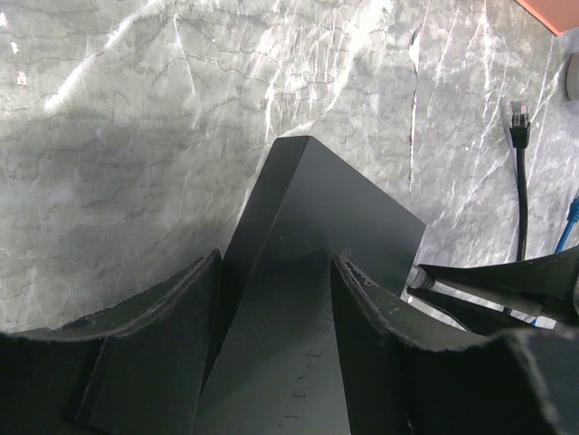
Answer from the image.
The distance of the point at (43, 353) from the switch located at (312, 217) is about 11.6 cm.
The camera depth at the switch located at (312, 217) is 15.2 cm.
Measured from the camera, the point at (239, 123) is 15.2 cm away.
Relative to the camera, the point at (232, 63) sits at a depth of 14.6 cm.
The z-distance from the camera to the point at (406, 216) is 19.3 cm.
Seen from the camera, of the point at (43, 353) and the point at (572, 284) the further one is the point at (572, 284).
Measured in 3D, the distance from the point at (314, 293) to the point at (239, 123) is 8.1 cm.
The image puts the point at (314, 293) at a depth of 15.8 cm.
